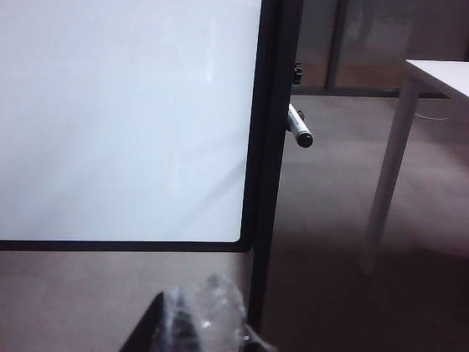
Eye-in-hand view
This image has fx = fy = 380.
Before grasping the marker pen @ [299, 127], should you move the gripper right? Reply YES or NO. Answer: YES
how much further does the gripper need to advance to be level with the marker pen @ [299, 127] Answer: Estimated 295mm.
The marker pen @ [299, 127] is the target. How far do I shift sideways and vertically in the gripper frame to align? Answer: The gripper should go 102mm right and 109mm down.
